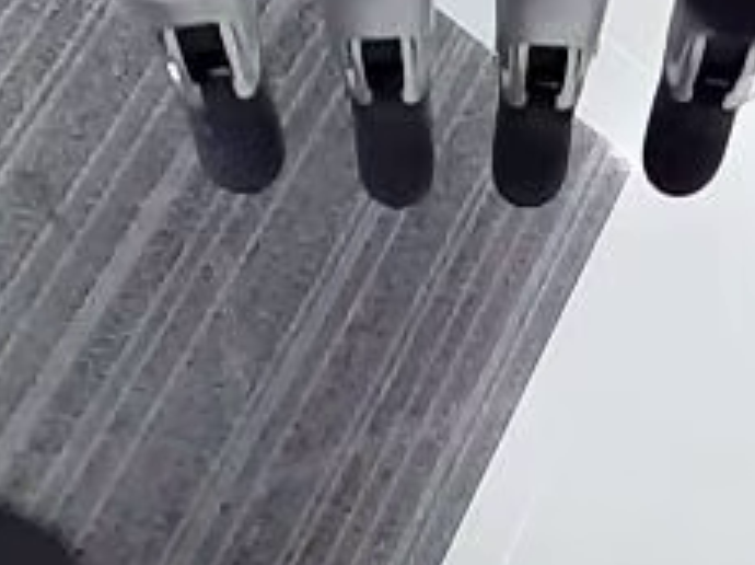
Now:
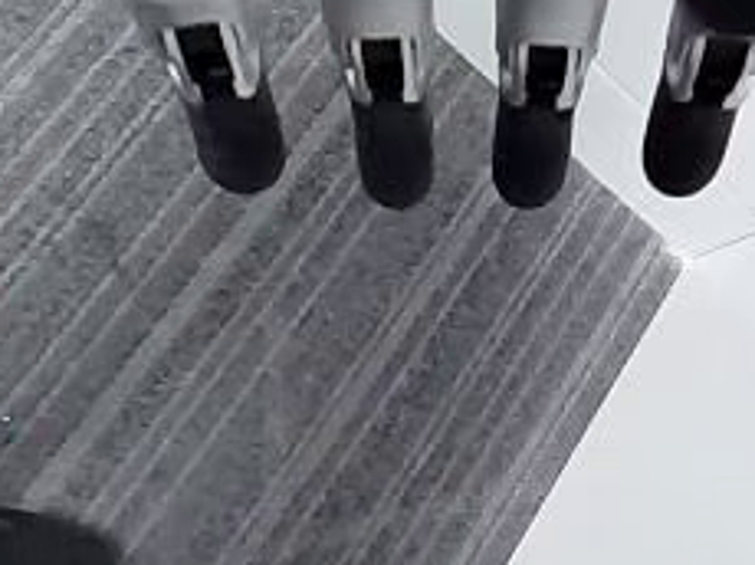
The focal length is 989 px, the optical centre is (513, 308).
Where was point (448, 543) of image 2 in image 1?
[420, 465]
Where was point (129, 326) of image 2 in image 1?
[74, 277]
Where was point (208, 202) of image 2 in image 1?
[140, 143]
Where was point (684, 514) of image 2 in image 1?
[644, 411]
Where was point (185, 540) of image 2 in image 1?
[156, 485]
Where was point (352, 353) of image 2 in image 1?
[306, 285]
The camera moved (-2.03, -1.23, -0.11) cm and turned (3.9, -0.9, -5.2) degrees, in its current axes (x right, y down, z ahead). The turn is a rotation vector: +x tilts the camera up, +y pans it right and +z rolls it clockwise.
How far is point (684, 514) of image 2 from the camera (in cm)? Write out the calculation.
Match in image 1: (644, 411)
Lens distortion: small
Without the rotation = (644, 411) rotated by (-3.9, 0.9, 5.2) degrees = (648, 492)
Disparity in x = 648 - 684 = -36 px
Pixels from centre = 648 - 513 = 135 px
Depth = (focal length × move right - pixels from centre × move ahead) / disparity = (989 × (-2.03) - 135 × (-0.11)) / (-36) = (-2007.67 - (-14.85)) / (-36) = -1992.82 / (-36) = 55.4 cm
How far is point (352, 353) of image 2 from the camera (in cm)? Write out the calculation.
Match in image 1: (306, 285)
Lens distortion: small
Without the rotation = (306, 285) rotated by (-3.9, 0.9, 5.2) degrees = (322, 334)
Disparity in x = 322 - 352 = -30 px
Pixels from centre = 322 - 513 = -191 px
Depth = (focal length × move right - pixels from centre × move ahead) / disparity = (989 × (-2.03) - (-191) × (-0.11)) / (-30) = (-2007.67 - 21.01) / (-30) = -2028.68 / (-30) = 67.6 cm
